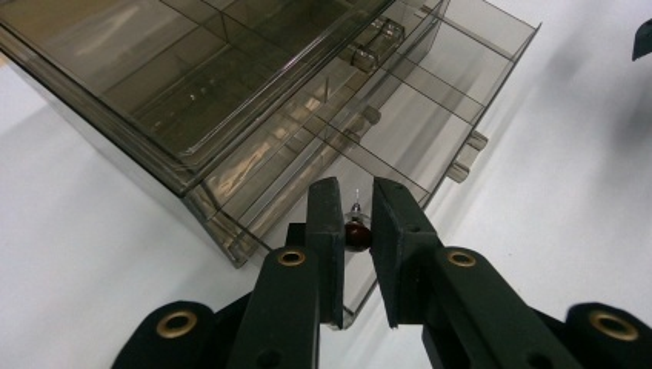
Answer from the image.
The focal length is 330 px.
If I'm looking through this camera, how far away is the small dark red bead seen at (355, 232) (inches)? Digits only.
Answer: 3.7
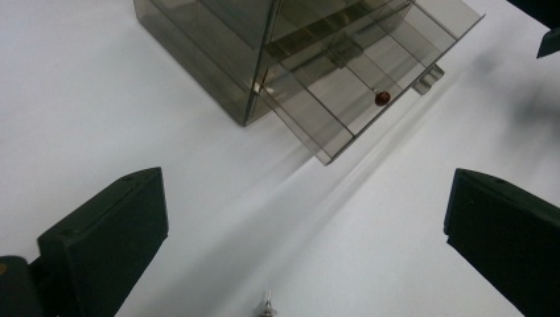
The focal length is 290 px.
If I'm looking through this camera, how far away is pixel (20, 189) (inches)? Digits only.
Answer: 6.2
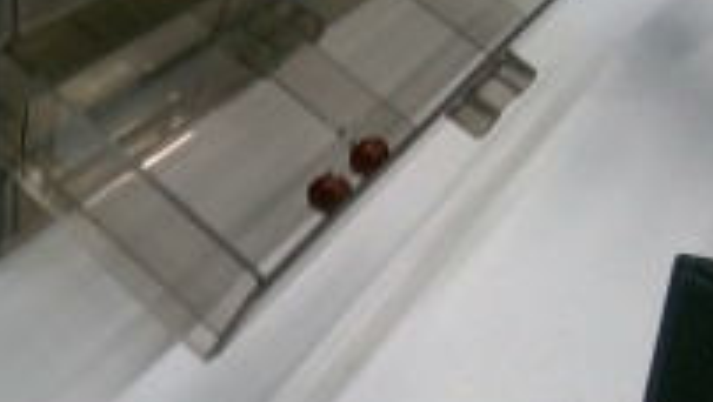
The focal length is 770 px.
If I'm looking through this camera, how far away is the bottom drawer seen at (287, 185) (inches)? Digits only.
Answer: 9.7
